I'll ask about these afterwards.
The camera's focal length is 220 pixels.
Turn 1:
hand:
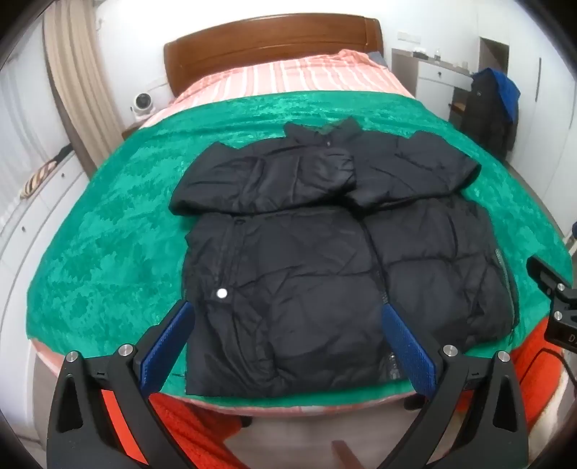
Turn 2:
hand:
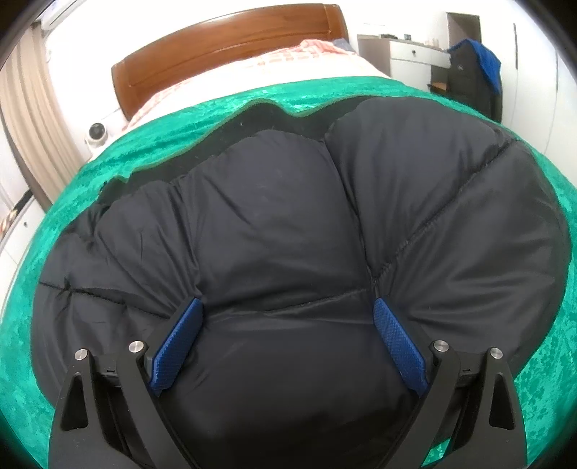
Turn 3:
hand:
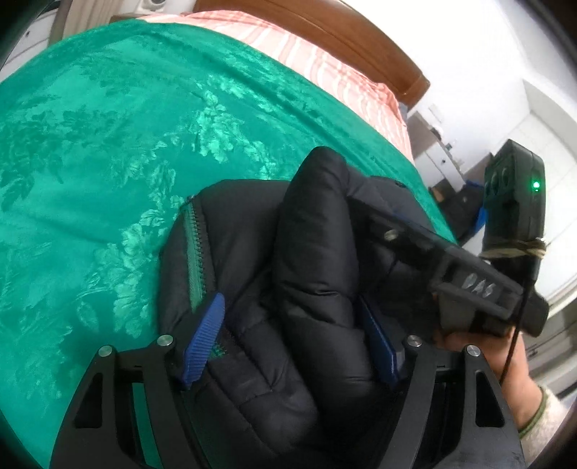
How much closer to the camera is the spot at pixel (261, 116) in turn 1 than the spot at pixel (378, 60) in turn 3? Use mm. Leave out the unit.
471
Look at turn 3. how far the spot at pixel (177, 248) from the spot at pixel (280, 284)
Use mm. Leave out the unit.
73
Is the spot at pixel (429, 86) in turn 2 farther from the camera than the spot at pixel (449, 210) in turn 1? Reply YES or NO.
YES
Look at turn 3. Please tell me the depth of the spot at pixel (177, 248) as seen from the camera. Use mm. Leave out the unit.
135
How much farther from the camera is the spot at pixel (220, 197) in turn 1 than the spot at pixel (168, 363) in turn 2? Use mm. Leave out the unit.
271
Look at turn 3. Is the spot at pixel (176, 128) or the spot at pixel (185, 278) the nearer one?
spot at pixel (185, 278)
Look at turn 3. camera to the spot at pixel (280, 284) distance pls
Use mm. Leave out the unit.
114
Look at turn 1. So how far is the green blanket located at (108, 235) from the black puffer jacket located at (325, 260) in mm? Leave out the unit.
441
